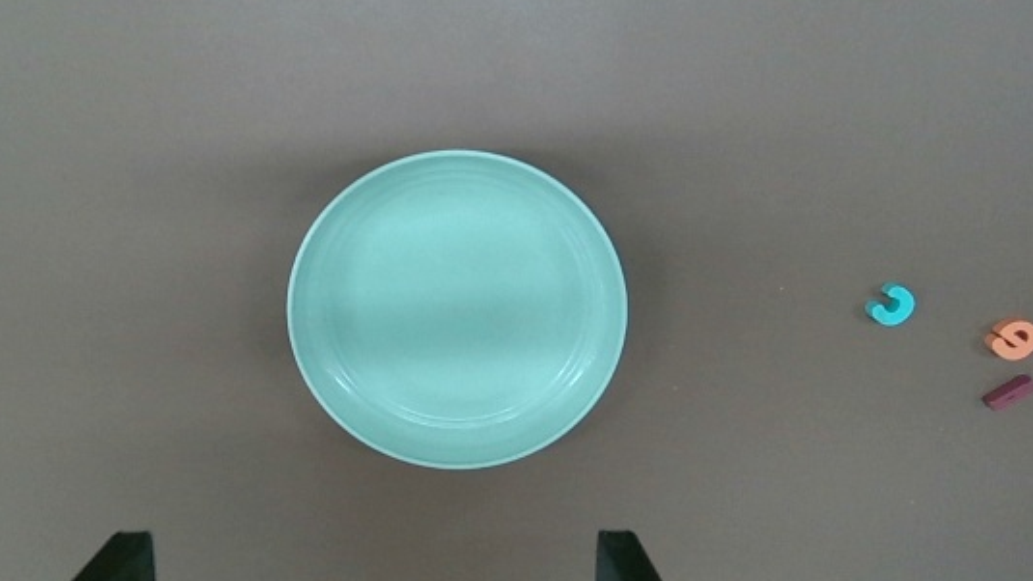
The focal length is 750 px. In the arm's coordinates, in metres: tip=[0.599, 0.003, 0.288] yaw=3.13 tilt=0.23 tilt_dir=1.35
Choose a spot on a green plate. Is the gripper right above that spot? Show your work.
Green plate: pixel (454, 305)
Going straight down, the gripper lands at: (430, 217)
Offset right in the image ≈ 0.014 m
Offset up in the image ≈ -0.056 m
Image right, in the arm's axes = (cos(yaw), sin(yaw)) = (cos(3.13), sin(3.13)) = (-1.000, 0.012)
Image up, in the arm's axes = (-sin(yaw), cos(yaw)) = (-0.012, -1.000)
Move = offset right × image right + offset up × image up = 0.014 × (-1.000, 0.012) + (-0.056) × (-0.012, -1.000) = (-0.013, 0.056) m
New position = tip + move = (0.599, 0.003) + (-0.013, 0.056) = (0.586, 0.059) m
Length of the move = √((-0.013)² + 0.056²) = 0.057 m
Lined up (within 0.02 m)? 0.057 ≥ 0.02, so no
